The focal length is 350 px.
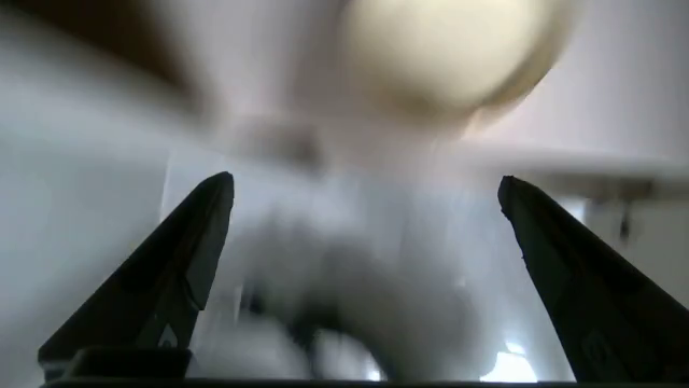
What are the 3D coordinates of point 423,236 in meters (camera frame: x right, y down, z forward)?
(0.148, 0.082, 0.656)

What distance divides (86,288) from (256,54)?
0.622 m

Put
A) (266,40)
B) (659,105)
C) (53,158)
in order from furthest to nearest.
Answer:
(53,158) → (266,40) → (659,105)

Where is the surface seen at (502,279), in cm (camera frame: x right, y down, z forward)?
(27.5, 15.2, 61.2)

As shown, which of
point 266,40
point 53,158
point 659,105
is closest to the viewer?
point 659,105

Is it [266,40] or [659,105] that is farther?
[266,40]

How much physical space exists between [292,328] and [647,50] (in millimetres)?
674

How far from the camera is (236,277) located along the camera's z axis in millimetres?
752

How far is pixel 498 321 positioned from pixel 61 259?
76.8 centimetres

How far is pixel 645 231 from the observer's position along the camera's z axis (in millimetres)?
296

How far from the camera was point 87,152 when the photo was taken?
61.9cm

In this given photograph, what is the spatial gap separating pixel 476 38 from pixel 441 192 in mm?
417

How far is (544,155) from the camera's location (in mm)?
243

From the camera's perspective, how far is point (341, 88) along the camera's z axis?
290 millimetres

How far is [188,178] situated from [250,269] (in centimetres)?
25.3

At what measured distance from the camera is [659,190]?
0.283 metres

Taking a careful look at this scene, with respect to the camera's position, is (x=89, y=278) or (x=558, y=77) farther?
(x=89, y=278)

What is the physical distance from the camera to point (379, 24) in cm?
28.4

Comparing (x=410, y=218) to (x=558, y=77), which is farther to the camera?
(x=410, y=218)

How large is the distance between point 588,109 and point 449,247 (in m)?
0.434

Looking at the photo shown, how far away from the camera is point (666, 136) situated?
0.727 feet

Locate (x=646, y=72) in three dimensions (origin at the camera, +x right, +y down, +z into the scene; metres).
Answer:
(0.196, -0.077, 0.228)

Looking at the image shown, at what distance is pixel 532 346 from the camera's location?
592mm
